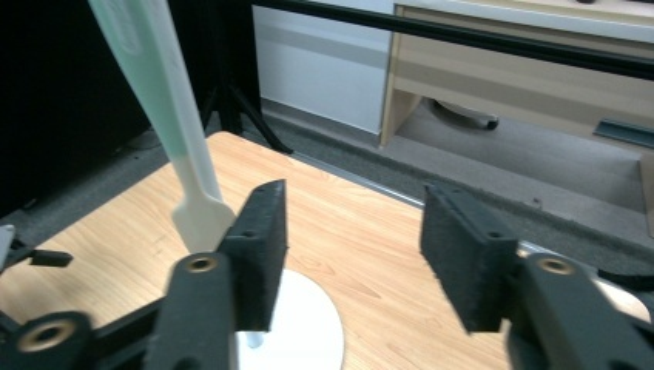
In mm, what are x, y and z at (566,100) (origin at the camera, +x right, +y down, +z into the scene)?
(855, -298, 1183)

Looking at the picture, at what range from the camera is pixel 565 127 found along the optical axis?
1.233 metres

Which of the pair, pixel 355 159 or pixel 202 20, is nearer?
pixel 202 20

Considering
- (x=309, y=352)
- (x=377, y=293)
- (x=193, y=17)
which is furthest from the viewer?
(x=193, y=17)

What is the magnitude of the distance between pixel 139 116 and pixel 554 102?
1765 millimetres

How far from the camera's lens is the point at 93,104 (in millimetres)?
1385

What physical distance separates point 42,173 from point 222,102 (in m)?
0.770

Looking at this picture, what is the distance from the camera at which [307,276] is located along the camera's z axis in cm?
47.7

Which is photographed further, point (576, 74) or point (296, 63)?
point (296, 63)

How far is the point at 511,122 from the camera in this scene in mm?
1875

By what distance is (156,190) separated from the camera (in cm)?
60.8

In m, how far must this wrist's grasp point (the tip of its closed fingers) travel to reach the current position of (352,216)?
0.453

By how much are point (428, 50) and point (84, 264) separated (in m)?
1.309

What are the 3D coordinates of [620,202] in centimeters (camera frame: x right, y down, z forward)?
(125.0, 7.7, 141.2)

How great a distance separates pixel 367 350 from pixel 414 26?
88.4cm

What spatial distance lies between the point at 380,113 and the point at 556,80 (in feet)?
2.283

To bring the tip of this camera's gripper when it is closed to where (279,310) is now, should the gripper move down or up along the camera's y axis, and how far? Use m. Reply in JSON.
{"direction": "down", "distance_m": 0.155}

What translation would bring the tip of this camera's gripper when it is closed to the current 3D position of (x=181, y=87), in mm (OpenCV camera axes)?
(-74, -50, 38)

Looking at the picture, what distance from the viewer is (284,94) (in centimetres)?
183.7

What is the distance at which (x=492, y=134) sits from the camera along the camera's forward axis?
178.2cm

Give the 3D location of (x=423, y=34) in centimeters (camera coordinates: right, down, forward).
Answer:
(28.0, -43.4, 96.6)

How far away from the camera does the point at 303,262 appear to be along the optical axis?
19.47 inches

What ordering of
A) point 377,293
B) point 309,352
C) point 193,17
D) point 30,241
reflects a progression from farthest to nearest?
point 193,17
point 30,241
point 377,293
point 309,352

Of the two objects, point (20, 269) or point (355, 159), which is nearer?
point (20, 269)

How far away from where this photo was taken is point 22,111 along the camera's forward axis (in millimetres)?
1183

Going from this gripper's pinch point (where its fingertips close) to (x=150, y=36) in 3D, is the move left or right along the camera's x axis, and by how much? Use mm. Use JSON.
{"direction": "left", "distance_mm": 75}

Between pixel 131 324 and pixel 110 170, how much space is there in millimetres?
1847
